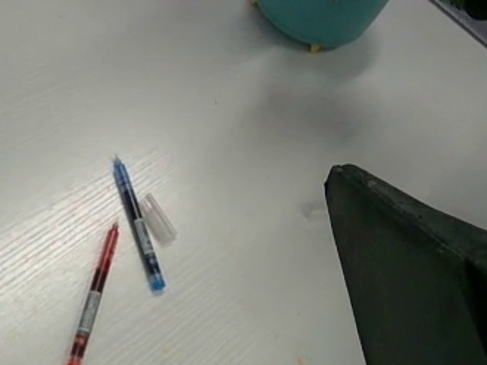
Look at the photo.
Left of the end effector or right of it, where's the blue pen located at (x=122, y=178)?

Left

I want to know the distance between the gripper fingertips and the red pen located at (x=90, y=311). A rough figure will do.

30 centimeters

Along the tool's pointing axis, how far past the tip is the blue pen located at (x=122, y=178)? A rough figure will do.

18 centimeters

